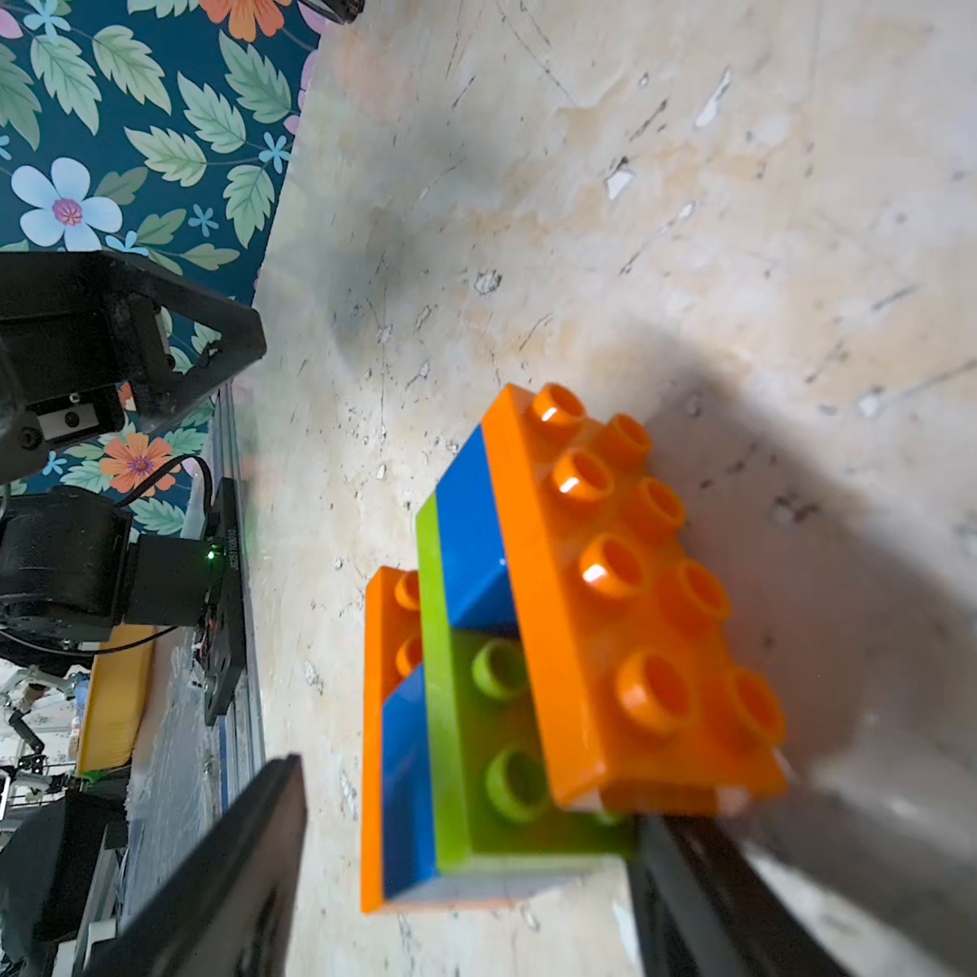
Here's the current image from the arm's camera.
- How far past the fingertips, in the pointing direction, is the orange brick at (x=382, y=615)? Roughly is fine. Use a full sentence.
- Along the gripper's pointing direction, the orange brick at (x=382, y=615) lies ahead of the fingertips by 0.02 m.
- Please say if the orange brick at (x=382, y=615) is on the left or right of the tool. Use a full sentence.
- Relative to the end effector, the orange brick at (x=382, y=615) falls on the left.
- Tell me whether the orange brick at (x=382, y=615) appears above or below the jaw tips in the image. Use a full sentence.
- The orange brick at (x=382, y=615) appears above the jaw tips in the image.
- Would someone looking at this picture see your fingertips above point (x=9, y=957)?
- Yes.
